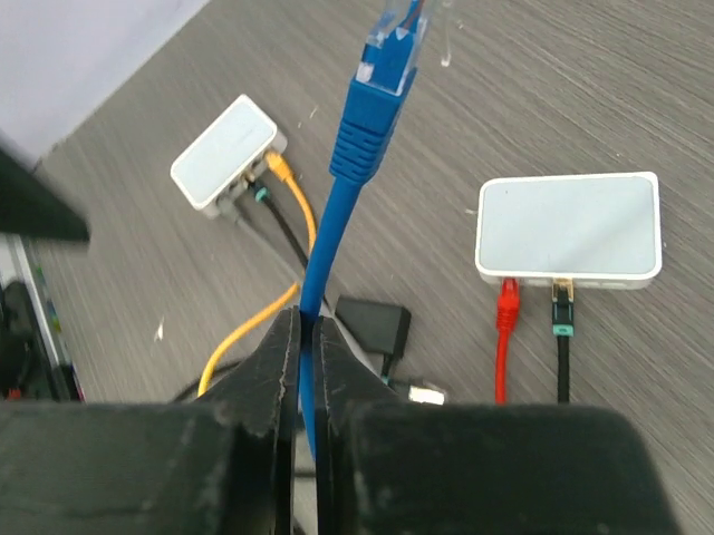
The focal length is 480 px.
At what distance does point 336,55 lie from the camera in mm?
456

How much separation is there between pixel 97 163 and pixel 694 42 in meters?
0.56

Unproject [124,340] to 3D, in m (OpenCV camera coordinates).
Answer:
(-0.218, 0.069, 0.435)

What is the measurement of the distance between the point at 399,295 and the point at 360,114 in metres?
0.28

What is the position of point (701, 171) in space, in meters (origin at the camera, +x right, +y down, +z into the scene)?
(0.216, -0.061, 0.320)

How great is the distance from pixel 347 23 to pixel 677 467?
43.4 centimetres

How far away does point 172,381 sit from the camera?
402mm

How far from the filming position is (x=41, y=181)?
0.497 feet

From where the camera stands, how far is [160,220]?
0.47 metres

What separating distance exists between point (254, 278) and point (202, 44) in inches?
11.92

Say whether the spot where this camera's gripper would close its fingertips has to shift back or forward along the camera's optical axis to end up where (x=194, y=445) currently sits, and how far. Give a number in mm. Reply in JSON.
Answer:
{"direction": "back", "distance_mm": 116}

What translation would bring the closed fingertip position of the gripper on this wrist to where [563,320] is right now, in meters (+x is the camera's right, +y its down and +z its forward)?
(0.141, 0.015, 0.155)

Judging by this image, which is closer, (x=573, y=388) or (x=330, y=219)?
(x=330, y=219)

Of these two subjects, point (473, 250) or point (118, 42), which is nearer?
point (473, 250)

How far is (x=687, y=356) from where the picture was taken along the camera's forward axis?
0.29m

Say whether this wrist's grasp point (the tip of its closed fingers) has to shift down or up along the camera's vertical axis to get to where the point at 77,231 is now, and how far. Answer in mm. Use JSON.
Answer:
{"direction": "up", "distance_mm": 30}

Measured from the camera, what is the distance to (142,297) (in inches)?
17.45

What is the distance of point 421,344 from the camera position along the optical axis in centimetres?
34.3

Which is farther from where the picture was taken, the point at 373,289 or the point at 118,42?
the point at 118,42

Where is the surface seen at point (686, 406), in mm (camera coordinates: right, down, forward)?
(184, 78, 284)

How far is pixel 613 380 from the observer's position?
0.30 metres

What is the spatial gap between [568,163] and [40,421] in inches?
14.56

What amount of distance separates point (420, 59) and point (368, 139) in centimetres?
37.1

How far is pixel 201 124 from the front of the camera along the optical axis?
489mm

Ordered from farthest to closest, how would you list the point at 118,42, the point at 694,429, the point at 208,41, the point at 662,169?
the point at 118,42 > the point at 208,41 > the point at 662,169 > the point at 694,429

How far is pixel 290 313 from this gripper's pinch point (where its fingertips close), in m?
0.01

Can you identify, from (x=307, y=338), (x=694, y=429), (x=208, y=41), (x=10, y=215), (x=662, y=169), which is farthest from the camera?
(x=208, y=41)
